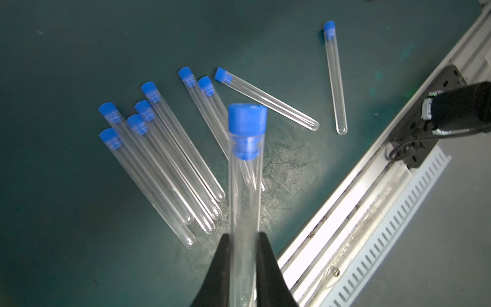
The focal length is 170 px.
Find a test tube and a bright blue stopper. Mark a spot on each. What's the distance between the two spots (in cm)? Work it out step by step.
Test tube: pixel (224, 77), depth: about 21.7 cm
Bright blue stopper: pixel (108, 109), depth: about 19.0 cm
Gap in the image plane: about 13.3 cm
Depth gap = 21.7 - 19.0 = 2.7 cm
Straight-line distance = sqrt(gap in the image plane^2 + depth gap^2) = sqrt(13.3^2 + 2.7^2) = 13.6 cm
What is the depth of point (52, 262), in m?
0.17
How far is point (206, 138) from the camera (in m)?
0.21
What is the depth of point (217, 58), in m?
0.22
